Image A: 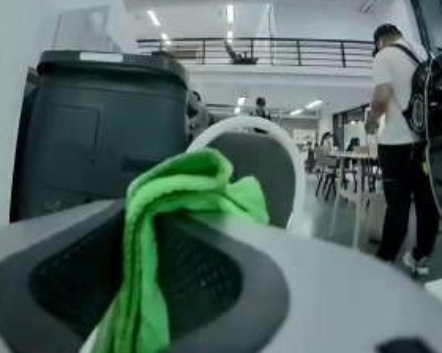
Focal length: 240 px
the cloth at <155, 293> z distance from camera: 11.8 cm.
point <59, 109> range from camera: 56.8 cm.
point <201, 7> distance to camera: 477.5 cm.
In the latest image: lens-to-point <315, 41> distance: 485.1 cm.
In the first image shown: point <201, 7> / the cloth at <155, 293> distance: 617.2 cm.
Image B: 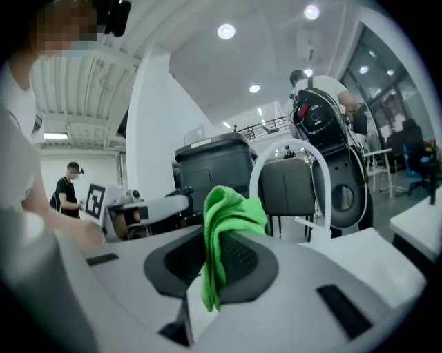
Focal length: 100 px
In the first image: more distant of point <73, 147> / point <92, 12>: Point <92, 12>.
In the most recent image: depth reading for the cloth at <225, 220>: 9.3 cm.
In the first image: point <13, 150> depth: 51.7 cm.
